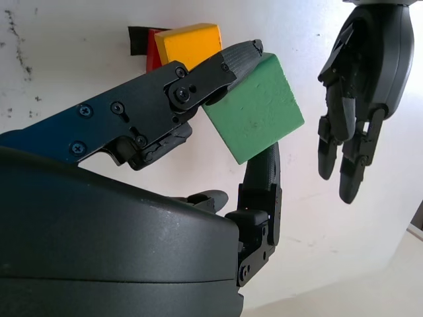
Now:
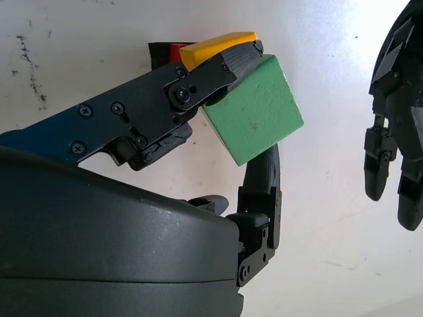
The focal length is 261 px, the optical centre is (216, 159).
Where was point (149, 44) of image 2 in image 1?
[129, 27]
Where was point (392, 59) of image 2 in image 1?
[333, 57]
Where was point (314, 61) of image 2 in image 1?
[279, 53]
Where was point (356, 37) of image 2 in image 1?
[318, 34]
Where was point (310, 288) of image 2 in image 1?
[272, 260]
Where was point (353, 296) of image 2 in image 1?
[311, 270]
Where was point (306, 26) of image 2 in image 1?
[273, 20]
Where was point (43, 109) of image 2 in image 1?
[28, 80]
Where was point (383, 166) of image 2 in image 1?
[332, 149]
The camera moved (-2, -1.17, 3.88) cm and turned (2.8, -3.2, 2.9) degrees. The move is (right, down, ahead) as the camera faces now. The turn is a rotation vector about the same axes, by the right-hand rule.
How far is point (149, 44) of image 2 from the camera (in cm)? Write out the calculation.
Same point in image 1: (129, 27)
Lens distortion: small
With the camera's turn undone = (129, 27) rotated by (-2.8, 3.2, -2.9) degrees = (141, 49)
Shift in x = 141 − 149 = -8 px, too small to triangulate
Depth by eye ≈ 25.0 cm
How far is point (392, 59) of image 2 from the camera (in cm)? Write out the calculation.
Same point in image 1: (333, 57)
Lens distortion: small
With the camera's turn undone = (333, 57) rotated by (-2.8, 3.2, -2.9) degrees = (343, 63)
Shift in x = 343 − 392 = -49 px
Pixels from centre = 343 − 216 = 127 px
Depth = (focal length × move right − pixels from centre × move ahead) ÷ shift = (261 × (-2) − 127 × 3.88) ÷ (-49) = (-522 − 492.76) ÷ (-49) = -1014.76 ÷ (-49) = 20.7 cm
